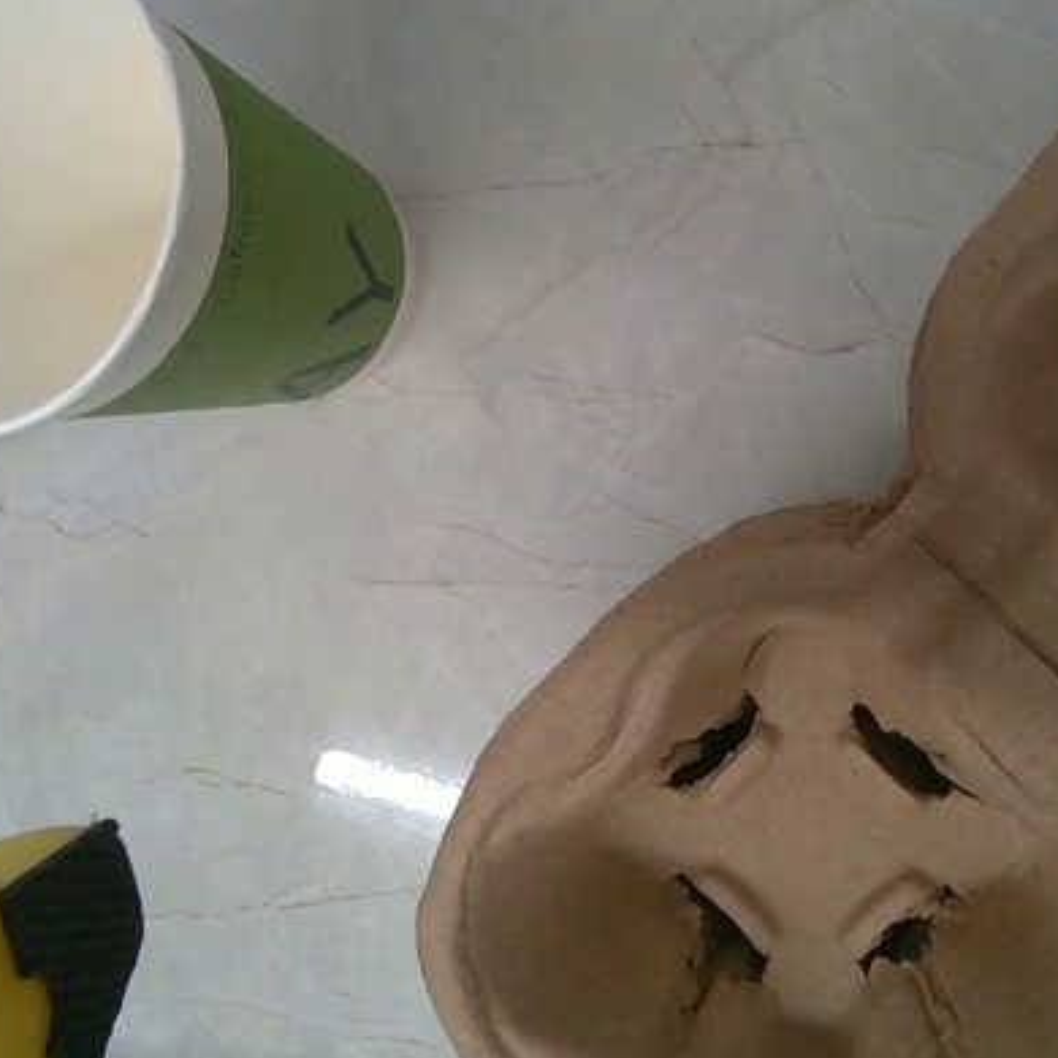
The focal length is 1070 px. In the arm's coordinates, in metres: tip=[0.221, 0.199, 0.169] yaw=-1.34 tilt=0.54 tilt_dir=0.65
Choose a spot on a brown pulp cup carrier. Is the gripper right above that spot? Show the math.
Brown pulp cup carrier: pixel (872, 826)
Spot straight below the gripper: (785, 695)
Offset right in the image ≈ 0.014 m
Offset up in the image ≈ -0.025 m
Image right, in the arm's axes = (cos(yaw), sin(yaw)) = (cos(-1.34), sin(-1.34)) = (0.229, -0.973)
Image up, in the arm's axes = (-sin(yaw), cos(yaw)) = (0.973, 0.229)
Move = offset right × image right + offset up × image up = 0.014 × (0.229, -0.973) + (-0.025) × (0.973, 0.229) = (-0.021, -0.019) m
Target = tip + move = (0.221, 0.199) + (-0.021, -0.019) = (0.200, 0.180) m
Distance to move = √((-0.021)² + (-0.019)²) = 0.028 m
Lined up (within 0.02 m)? 0.028 ≥ 0.02, so no
